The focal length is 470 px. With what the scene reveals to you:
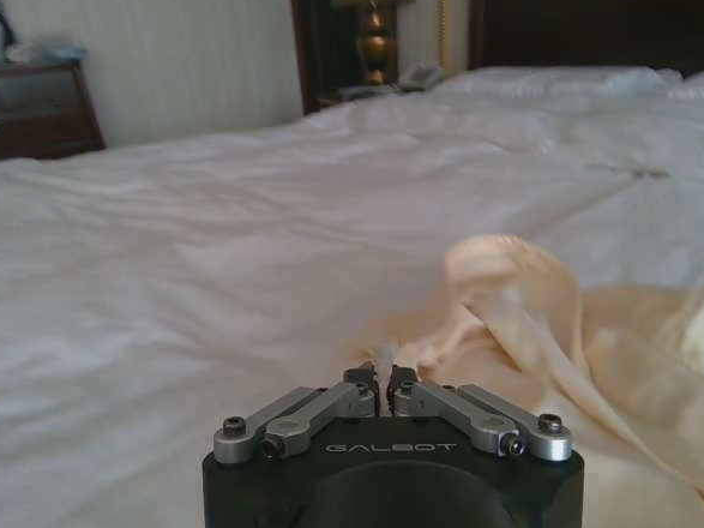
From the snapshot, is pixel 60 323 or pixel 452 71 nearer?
pixel 60 323

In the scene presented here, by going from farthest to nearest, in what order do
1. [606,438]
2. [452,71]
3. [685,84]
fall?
[452,71], [685,84], [606,438]

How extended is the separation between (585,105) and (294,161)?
0.71 m

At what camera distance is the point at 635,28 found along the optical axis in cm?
171.1

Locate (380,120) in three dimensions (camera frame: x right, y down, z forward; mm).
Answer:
(88, -436, 1440)

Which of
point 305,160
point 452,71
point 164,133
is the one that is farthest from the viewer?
point 164,133

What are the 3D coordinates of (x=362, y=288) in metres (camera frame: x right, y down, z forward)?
(0.012, 0.027, 0.526)

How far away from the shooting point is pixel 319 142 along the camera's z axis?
1.34 meters

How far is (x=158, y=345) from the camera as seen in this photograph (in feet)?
1.48

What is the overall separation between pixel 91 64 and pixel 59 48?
1.738 ft

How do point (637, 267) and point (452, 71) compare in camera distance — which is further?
point (452, 71)

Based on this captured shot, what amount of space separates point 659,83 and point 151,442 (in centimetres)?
195.7

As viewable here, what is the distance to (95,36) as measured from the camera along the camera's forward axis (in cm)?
290.5

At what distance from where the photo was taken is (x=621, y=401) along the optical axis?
0.951 feet

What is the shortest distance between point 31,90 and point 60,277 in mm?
2398

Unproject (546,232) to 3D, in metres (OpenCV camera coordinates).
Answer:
(0.259, -0.042, 0.629)

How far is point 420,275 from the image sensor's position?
0.55m

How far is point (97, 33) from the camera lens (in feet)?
9.54

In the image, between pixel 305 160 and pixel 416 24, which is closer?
pixel 305 160

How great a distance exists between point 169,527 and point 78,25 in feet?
11.16

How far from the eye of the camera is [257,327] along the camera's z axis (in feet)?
1.55

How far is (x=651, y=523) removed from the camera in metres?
0.20

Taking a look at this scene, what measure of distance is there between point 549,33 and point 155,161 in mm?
1680
